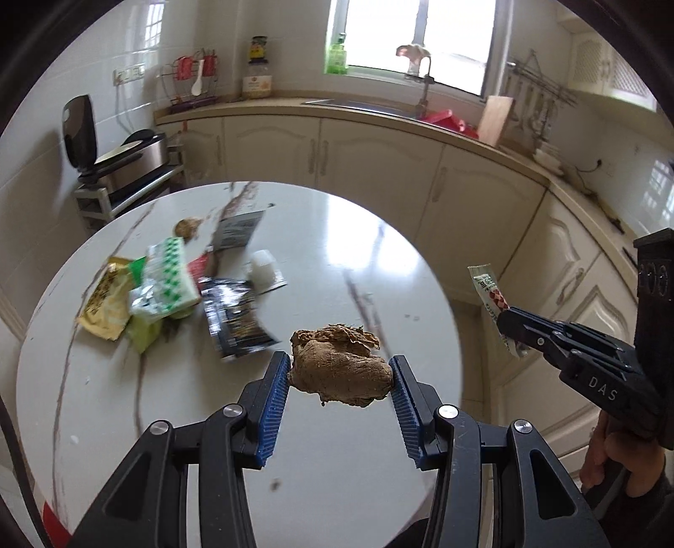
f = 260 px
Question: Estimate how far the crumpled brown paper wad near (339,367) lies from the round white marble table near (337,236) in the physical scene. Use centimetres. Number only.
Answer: 34.4

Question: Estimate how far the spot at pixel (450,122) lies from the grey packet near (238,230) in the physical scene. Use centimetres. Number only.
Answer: 99.8

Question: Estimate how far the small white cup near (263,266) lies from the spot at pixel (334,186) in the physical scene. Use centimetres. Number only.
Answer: 80.0

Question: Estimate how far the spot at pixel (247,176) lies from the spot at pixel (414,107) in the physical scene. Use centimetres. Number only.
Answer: 89.9

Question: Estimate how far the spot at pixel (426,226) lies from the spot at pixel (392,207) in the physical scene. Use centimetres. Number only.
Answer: 15.2

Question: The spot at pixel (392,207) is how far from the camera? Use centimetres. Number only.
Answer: 101.1

